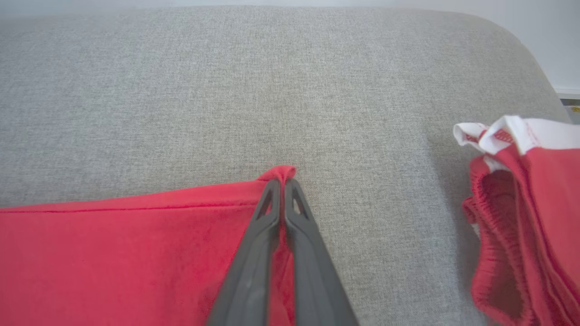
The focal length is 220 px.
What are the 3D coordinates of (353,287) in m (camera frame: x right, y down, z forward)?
(0.035, 0.059, 0.122)

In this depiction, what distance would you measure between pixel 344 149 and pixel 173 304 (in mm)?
134

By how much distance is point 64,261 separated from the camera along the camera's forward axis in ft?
0.38

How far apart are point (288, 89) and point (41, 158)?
6.60 inches

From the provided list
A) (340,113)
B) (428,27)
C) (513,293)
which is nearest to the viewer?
(513,293)

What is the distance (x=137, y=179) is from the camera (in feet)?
0.44

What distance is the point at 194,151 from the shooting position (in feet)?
0.47

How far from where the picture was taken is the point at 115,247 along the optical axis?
0.385 ft

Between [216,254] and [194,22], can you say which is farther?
[194,22]

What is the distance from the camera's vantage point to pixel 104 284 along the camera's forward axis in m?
0.11

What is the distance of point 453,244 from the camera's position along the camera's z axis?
0.441ft

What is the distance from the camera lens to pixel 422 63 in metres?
0.19

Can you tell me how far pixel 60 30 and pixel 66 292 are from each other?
22.2cm

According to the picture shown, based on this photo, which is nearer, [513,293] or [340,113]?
[513,293]

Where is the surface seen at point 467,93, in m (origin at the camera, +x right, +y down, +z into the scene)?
(0.149, -0.073, 0.183)

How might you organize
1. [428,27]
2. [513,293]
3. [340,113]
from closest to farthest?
[513,293] < [340,113] < [428,27]

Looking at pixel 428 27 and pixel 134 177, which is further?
pixel 428 27

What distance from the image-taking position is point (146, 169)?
0.14 m

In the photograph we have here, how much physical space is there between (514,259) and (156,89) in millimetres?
237

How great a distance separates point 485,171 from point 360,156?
0.218 ft

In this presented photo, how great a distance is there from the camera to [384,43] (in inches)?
7.78

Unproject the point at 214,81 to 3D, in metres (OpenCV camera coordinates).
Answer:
(-0.056, -0.074, 0.165)

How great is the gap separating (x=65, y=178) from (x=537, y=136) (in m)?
0.26
